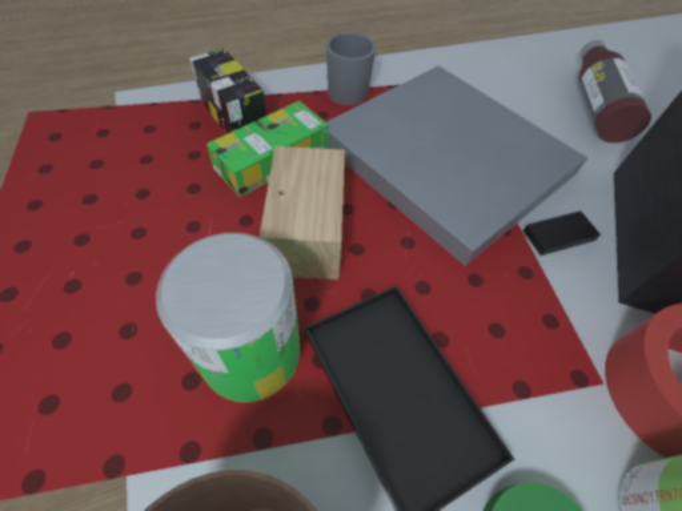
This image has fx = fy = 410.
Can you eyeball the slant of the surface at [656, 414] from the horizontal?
90 degrees.
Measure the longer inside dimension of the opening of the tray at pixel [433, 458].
5.7 inches.
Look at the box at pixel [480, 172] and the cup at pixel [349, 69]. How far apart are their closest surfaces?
1.0 inches.
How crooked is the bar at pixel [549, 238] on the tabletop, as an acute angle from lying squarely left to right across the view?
18 degrees.
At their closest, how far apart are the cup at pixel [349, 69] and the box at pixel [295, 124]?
2.4 inches.
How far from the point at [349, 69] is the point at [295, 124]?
3.8 inches.
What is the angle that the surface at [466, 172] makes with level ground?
0 degrees.
